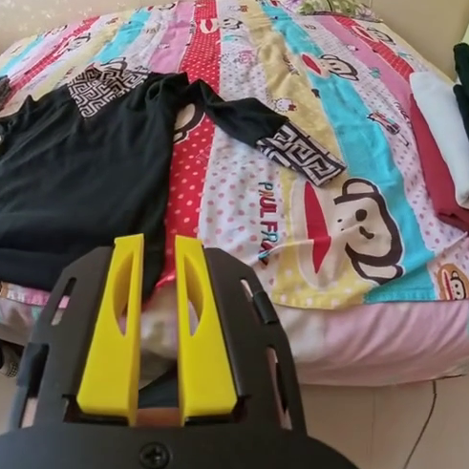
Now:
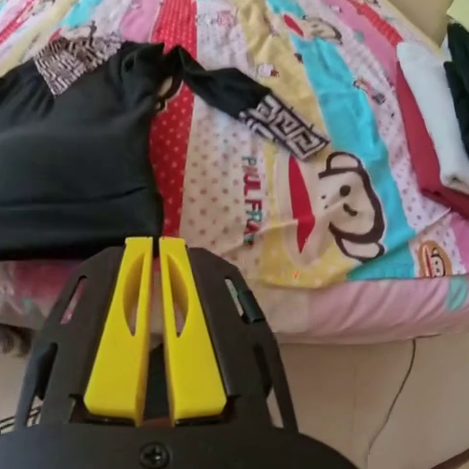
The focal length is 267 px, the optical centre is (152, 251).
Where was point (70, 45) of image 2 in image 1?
[101, 75]
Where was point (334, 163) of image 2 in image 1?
[350, 189]
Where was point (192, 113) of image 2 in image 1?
[212, 142]
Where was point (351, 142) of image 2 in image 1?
[366, 170]
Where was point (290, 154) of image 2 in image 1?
[306, 179]
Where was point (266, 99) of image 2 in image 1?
[282, 128]
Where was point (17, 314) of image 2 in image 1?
[24, 324]
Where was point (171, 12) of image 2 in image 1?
[197, 52]
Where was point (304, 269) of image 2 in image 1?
[319, 291]
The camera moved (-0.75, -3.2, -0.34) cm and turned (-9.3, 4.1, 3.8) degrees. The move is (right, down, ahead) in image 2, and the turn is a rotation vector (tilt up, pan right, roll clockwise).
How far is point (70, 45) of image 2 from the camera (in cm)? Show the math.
Same point in image 1: (101, 75)
Lens distortion: too large to triangulate
Depth ≈ 52.9 cm
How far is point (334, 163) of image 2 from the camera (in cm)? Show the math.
Same point in image 1: (350, 189)
Lens distortion: too large to triangulate
Depth ≈ 31.9 cm
